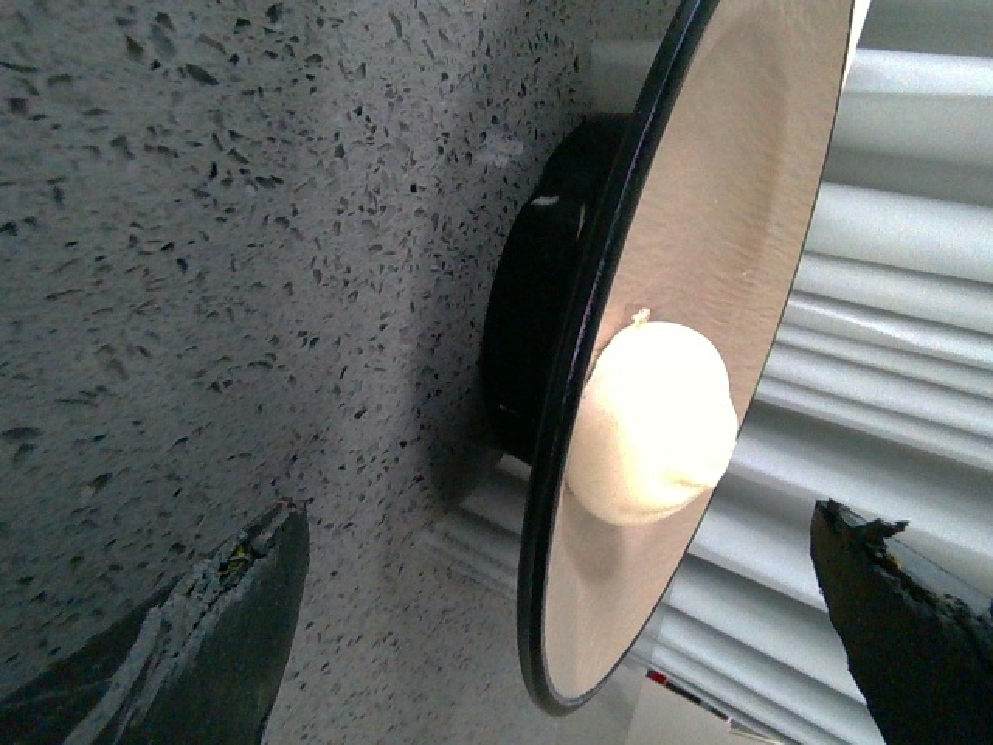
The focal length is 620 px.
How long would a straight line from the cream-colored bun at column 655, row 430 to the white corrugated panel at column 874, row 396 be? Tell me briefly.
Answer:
About 507 mm apart.
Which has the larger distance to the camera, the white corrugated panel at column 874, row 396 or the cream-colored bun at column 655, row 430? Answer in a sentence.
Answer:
I think the white corrugated panel.
